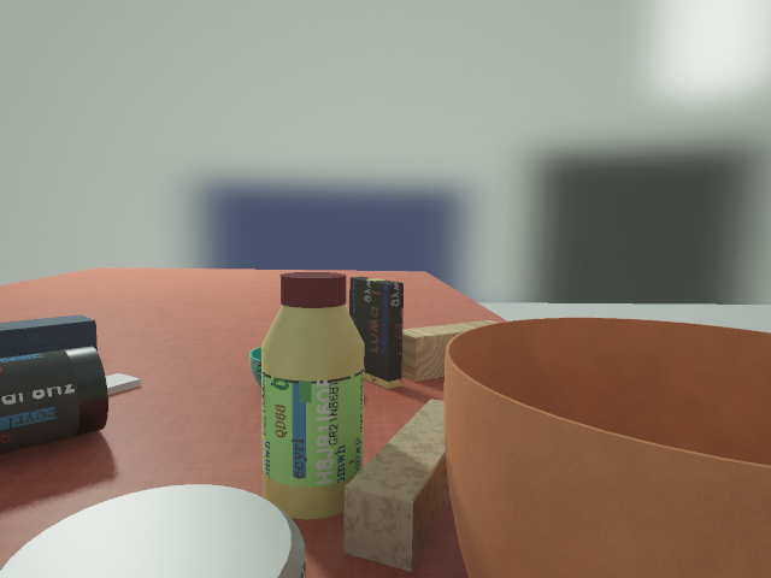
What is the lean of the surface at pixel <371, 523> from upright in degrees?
0
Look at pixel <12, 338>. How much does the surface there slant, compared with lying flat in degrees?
90
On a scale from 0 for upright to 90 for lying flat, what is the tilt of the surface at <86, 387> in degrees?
20
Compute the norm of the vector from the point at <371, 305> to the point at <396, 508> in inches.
9.3
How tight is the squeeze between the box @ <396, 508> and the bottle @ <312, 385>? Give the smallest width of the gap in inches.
0.4
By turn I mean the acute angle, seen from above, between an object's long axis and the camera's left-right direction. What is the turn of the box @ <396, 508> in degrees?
68
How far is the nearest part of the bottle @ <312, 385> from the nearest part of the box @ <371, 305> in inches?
5.4
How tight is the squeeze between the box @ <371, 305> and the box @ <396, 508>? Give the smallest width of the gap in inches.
4.1
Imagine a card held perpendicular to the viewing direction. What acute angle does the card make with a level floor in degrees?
83
